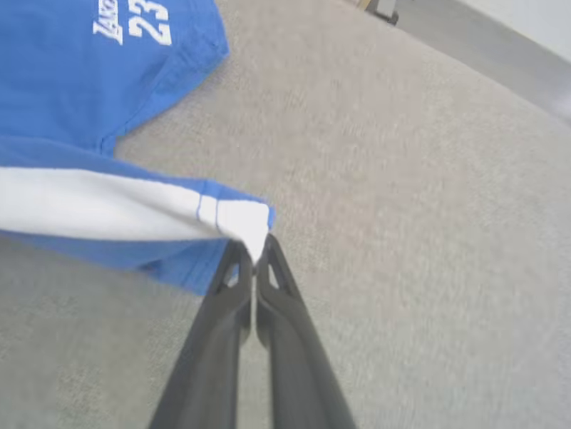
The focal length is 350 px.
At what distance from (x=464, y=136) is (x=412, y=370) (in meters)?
0.203

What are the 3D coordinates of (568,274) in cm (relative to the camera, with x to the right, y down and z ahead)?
(22.9, 4.9, 31.3)

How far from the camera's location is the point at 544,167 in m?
0.350

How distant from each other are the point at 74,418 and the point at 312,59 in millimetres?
298

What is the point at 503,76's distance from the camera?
0.986m

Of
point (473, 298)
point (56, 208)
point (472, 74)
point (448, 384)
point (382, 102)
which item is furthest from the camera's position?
point (472, 74)

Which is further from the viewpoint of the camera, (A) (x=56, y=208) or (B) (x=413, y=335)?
(B) (x=413, y=335)

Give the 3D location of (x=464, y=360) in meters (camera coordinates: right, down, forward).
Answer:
(0.117, 0.097, 0.249)

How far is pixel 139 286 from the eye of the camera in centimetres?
19.4

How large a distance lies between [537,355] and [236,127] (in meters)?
0.270

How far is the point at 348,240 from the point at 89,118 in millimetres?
185

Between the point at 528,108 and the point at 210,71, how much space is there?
1.078 ft

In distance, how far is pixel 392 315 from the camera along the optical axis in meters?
0.240

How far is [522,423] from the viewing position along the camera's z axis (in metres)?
0.251

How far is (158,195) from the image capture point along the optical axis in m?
0.104

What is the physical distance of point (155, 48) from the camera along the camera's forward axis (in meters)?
0.236

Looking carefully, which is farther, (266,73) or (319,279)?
(266,73)

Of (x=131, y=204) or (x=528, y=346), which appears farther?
(x=528, y=346)

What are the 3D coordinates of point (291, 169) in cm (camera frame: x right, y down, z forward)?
(0.4, -3.1, 24.9)

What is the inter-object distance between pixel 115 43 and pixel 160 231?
0.603 ft

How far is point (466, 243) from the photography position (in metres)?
0.281

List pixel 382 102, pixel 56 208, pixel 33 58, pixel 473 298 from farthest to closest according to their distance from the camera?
1. pixel 382 102
2. pixel 473 298
3. pixel 33 58
4. pixel 56 208

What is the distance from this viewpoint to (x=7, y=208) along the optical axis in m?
0.103
